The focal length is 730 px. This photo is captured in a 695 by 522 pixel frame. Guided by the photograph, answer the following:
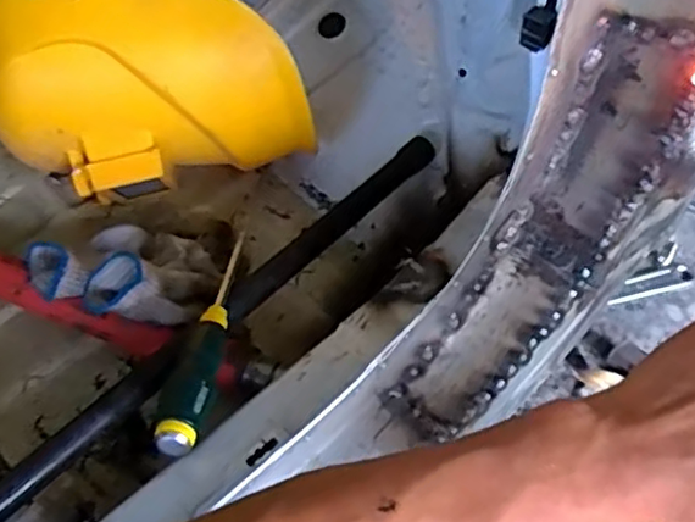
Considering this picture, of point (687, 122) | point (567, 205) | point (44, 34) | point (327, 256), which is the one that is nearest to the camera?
point (687, 122)

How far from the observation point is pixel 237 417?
508 mm

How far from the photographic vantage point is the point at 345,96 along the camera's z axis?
788 mm

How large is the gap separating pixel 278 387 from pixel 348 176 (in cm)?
29.2

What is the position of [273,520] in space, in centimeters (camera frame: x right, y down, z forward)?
(-2.8, 9.9, 27.7)

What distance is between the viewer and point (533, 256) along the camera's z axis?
0.509 m

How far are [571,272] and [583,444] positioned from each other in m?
0.218

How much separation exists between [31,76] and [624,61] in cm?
45.7

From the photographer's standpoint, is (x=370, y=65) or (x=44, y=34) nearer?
(x=44, y=34)

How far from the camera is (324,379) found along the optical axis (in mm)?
523

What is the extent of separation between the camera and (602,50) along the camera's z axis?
418 mm

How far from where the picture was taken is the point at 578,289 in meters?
0.500

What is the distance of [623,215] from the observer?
46.7 cm

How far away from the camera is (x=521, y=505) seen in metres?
0.287

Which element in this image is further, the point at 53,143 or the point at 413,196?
the point at 413,196

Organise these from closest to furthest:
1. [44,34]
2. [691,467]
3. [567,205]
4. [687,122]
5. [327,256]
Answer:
[691,467]
[687,122]
[567,205]
[44,34]
[327,256]

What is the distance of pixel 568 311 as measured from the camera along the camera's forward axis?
0.507 meters

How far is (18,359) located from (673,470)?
1.892 ft

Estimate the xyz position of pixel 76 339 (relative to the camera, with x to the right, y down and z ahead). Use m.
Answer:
(-0.252, 0.073, 0.677)

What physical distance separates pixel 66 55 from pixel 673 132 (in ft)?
1.513

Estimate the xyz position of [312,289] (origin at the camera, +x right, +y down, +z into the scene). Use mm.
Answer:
(-32, 27, 678)

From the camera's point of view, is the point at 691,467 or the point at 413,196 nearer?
the point at 691,467

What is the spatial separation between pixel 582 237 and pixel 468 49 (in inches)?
11.61
